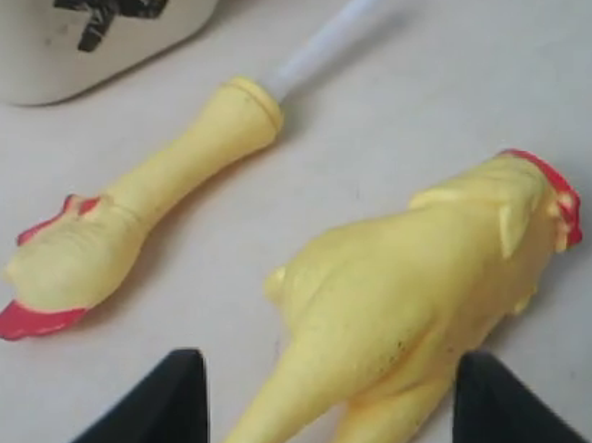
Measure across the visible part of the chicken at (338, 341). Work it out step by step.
True span ≈ 8.7 cm
Edges: (266, 280), (427, 418)
Span in the image = √((427 - 266)² + (418 - 280)²) = 212 px
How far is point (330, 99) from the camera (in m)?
0.39
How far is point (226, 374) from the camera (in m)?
0.31
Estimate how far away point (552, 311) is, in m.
0.32
